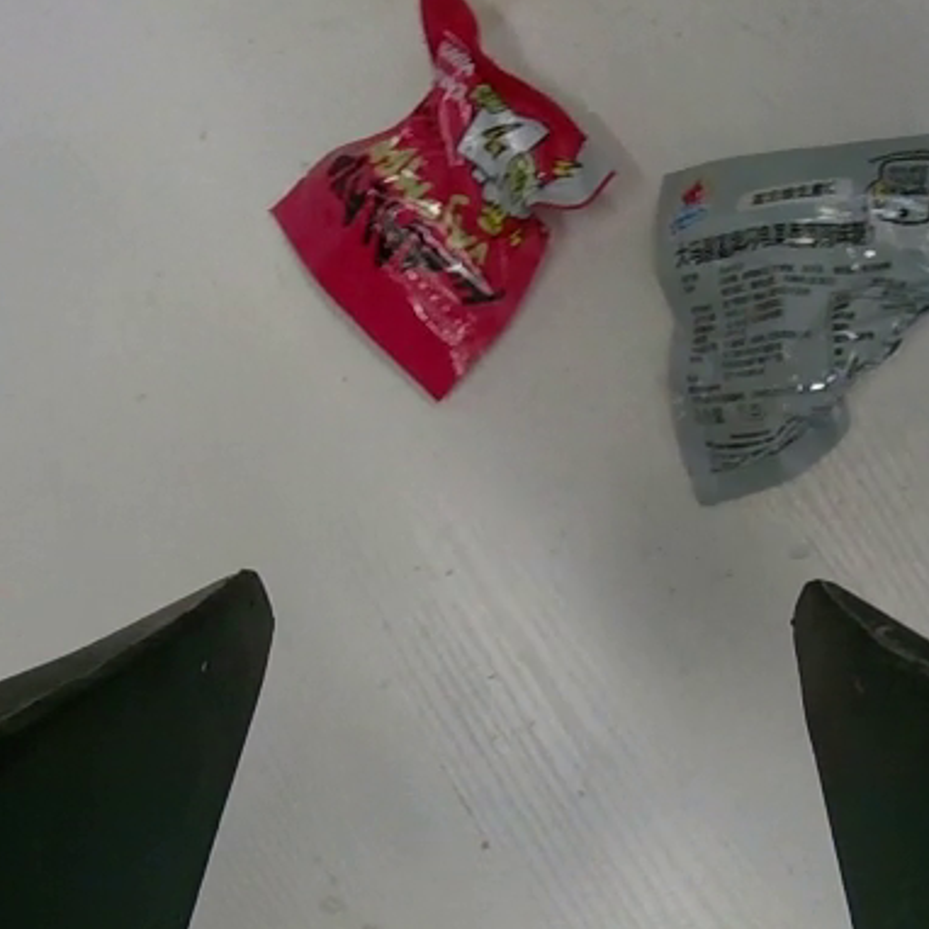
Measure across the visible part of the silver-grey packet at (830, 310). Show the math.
True span ≈ 7.9 cm
Endpoints: (813, 150), (844, 431)
Span in pixels = √((844 − 813)² + (431 − 150)²) = 283 px
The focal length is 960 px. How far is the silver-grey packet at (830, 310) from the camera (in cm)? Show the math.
Distance from the camera = focal length × true span ÷ span in pixels = 960 × 7.9 ÷ 283 = 26.8 cm
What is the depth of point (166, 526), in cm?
31.5
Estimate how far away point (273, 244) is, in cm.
31.1
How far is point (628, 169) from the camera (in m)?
0.293
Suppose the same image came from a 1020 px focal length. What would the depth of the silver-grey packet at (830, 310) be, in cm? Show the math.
Distance from the camera = focal length × true span ÷ span in pixels = 1020 × 7.9 ÷ 283 = 28.5 cm
